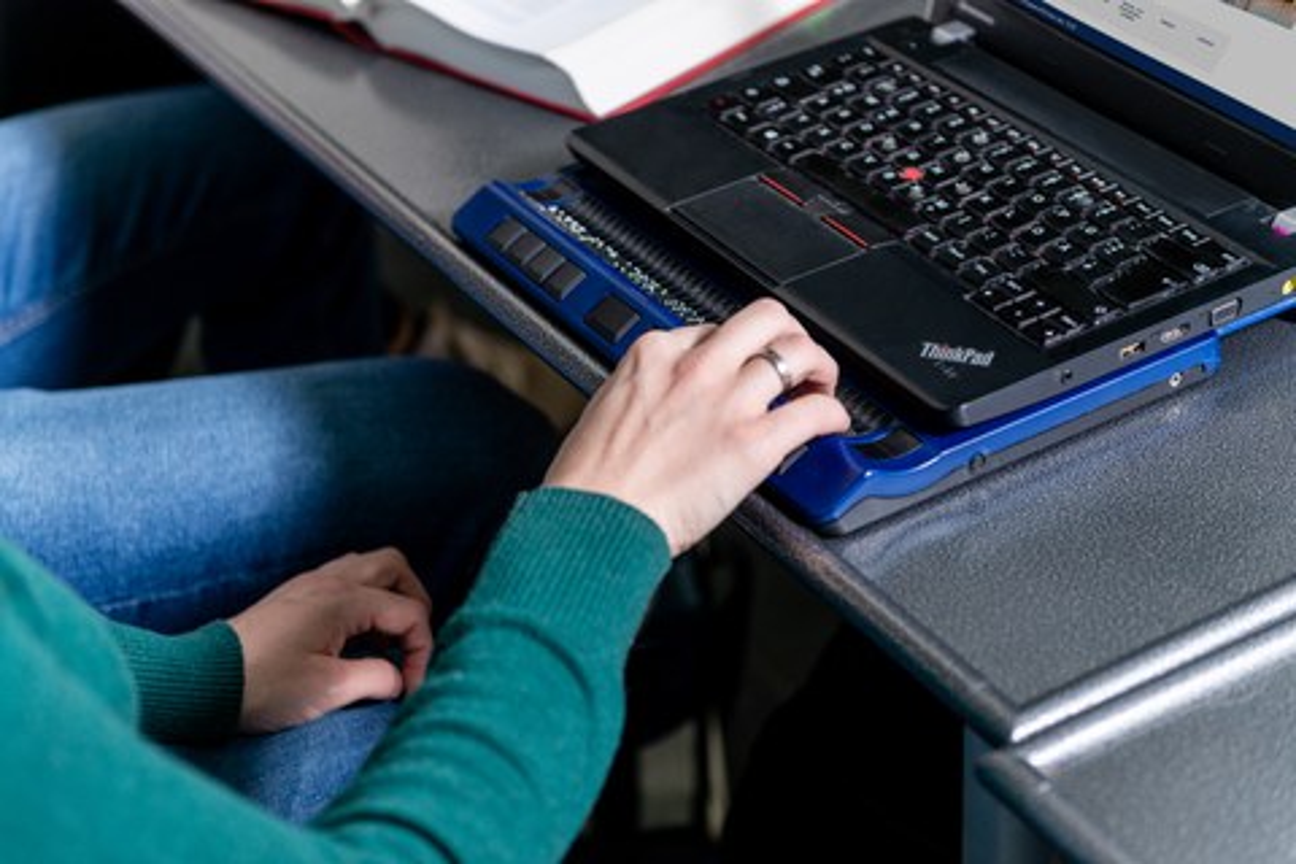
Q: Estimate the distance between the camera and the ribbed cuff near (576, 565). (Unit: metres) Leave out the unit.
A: 1.24
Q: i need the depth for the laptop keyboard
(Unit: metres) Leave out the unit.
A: 1.41
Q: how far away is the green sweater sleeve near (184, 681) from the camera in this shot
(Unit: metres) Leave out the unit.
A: 1.41
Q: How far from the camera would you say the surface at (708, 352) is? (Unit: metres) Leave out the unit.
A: 1.31
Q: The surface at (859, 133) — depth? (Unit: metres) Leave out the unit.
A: 1.47
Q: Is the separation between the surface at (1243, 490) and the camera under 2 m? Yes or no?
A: yes
